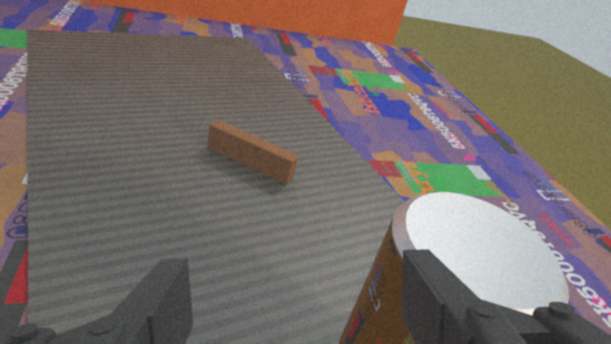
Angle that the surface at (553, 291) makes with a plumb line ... 90°
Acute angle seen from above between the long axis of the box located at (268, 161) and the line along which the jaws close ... 28°
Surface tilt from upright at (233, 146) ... 0°
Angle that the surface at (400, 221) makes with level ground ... 45°
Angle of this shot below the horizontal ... 34°
